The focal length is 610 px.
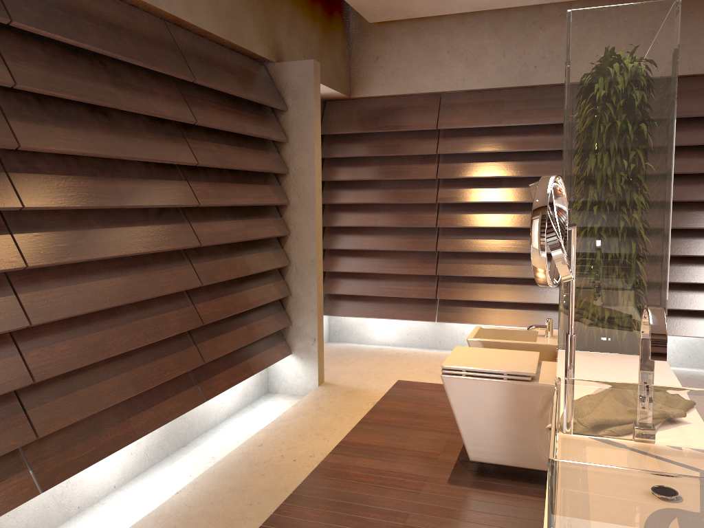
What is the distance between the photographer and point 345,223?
5.04m

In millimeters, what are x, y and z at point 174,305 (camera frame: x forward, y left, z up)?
(2792, 811, -191)

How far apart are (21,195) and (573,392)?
1731 mm

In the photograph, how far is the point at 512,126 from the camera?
461cm

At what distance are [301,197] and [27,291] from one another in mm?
1954

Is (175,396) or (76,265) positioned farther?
(175,396)

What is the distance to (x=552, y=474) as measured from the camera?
81 cm

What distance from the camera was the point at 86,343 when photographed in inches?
88.5

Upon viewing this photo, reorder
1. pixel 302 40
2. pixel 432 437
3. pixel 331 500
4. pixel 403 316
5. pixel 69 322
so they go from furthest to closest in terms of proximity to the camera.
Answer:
pixel 403 316 > pixel 302 40 > pixel 432 437 > pixel 331 500 > pixel 69 322

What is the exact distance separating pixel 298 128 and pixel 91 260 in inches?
71.0

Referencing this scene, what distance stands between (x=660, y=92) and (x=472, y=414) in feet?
4.58

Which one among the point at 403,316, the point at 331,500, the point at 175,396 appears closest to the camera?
the point at 331,500

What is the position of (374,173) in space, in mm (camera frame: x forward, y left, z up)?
(4923, -180, 730)

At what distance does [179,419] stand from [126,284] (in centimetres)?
92

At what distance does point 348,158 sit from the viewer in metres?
5.07

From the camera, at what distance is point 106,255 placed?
228 centimetres

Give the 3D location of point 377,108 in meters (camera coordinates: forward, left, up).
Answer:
(4.95, -0.20, 1.26)

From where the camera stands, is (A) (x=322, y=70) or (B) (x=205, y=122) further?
(A) (x=322, y=70)

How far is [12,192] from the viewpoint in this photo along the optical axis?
1917 millimetres

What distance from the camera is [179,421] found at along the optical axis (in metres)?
3.05

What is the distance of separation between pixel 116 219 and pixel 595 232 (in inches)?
71.8

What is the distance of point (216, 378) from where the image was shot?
10.2ft

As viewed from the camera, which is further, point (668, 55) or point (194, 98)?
point (194, 98)
